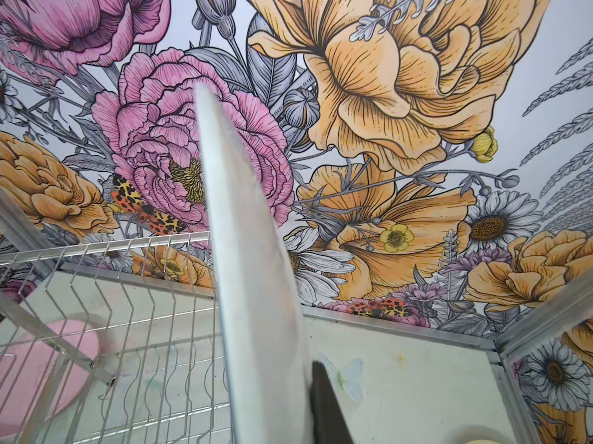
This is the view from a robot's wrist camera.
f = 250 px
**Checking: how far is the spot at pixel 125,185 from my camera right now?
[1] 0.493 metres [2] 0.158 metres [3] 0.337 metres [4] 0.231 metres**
1

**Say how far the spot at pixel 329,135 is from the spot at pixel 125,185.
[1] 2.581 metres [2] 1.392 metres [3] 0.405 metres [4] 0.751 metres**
3

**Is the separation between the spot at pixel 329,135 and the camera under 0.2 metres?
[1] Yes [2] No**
2

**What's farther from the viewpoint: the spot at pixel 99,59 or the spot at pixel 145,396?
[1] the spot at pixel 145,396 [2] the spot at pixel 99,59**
1

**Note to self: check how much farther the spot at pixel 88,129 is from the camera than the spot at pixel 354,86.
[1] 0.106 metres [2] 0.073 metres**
1

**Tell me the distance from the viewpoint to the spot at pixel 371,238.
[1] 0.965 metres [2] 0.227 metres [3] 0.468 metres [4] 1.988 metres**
3

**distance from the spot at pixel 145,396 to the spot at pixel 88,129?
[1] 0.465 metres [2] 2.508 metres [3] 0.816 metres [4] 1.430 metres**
1

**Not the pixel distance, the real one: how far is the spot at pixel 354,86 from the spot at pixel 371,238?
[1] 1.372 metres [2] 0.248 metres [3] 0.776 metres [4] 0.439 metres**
2

